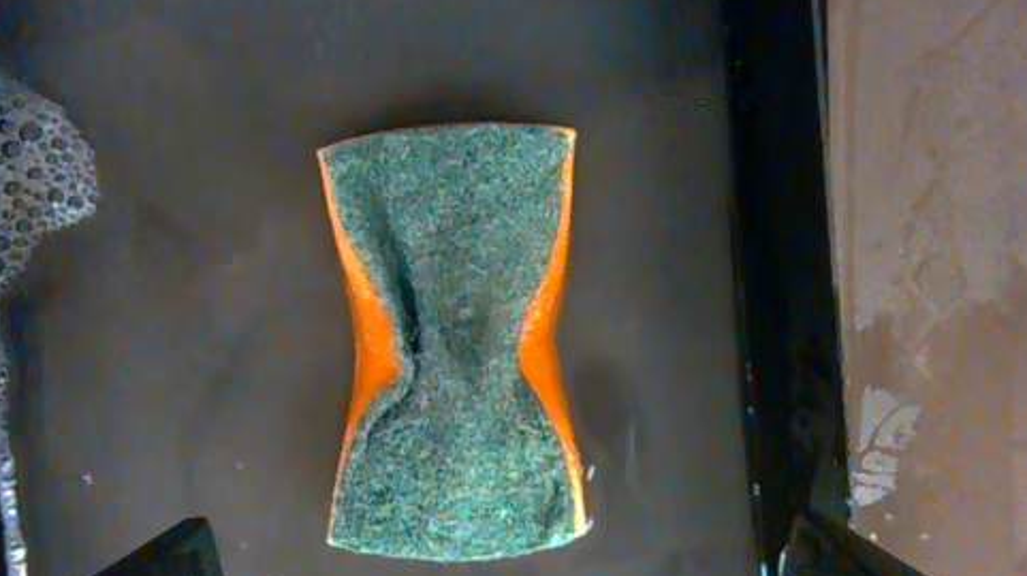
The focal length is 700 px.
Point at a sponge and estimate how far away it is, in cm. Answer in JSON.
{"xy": [460, 340], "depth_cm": 14.2}
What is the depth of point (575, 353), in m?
0.17
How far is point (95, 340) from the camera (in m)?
0.16
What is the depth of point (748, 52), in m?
0.16
